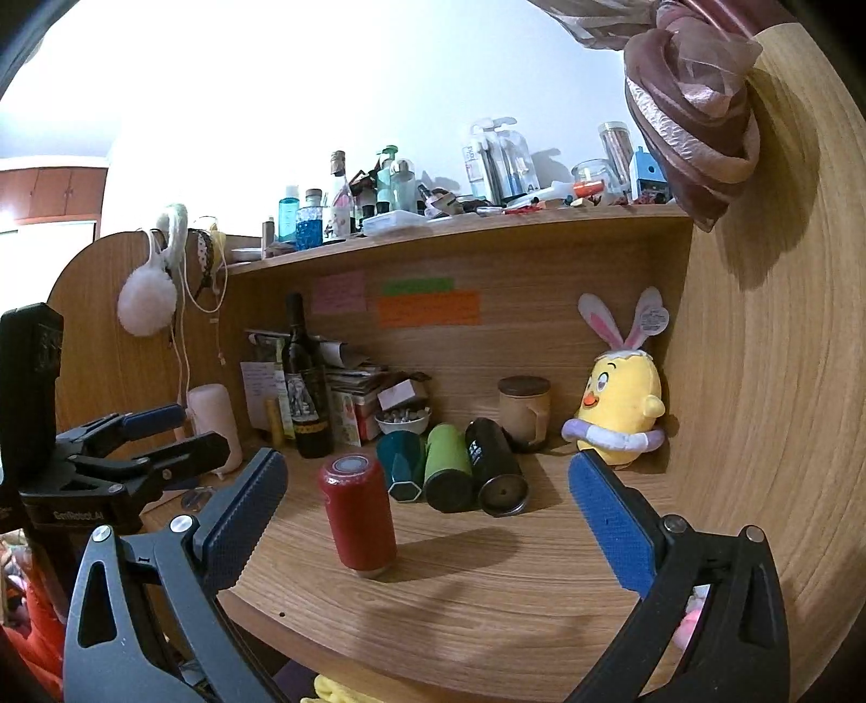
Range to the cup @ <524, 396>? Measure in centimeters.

51.5

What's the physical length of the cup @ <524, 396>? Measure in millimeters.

130

